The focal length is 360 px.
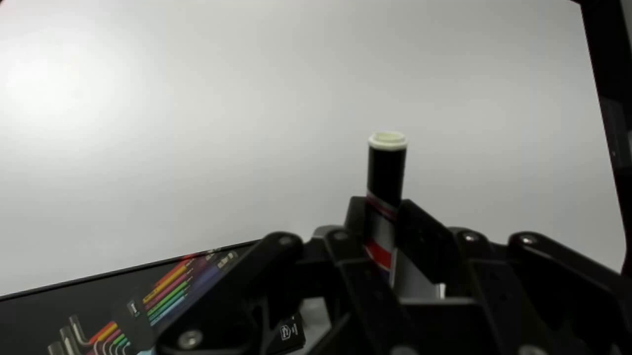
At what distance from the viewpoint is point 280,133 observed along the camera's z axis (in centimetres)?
40.6

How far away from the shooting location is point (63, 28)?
1.250ft

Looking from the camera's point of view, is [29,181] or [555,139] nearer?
[29,181]

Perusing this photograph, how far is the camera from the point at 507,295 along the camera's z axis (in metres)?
0.09

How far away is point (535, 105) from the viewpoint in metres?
0.55

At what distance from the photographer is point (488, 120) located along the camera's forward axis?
1.667 feet

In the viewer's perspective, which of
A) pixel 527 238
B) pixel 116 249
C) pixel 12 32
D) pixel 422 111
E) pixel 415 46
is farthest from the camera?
pixel 415 46

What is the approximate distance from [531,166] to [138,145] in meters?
0.49

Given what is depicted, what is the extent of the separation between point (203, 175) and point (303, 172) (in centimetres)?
10.4

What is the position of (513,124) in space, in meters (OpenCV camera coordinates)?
(0.280, -0.078, 0.519)

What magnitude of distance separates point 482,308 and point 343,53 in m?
0.44

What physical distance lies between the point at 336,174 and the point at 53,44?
12.68 inches

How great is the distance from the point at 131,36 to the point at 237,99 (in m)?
0.13

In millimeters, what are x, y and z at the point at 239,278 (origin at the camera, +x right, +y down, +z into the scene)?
(-22, 28, 103)

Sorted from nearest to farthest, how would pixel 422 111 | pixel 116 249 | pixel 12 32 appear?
pixel 116 249 → pixel 12 32 → pixel 422 111

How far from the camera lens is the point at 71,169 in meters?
0.33

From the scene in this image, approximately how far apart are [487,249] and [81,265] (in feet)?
1.05

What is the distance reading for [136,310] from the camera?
0.27 metres

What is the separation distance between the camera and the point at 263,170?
38.3 cm

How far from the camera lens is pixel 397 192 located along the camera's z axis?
0.495ft

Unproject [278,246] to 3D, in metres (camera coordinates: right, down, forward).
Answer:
(-0.013, 0.022, 0.119)

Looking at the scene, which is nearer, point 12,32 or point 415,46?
point 12,32
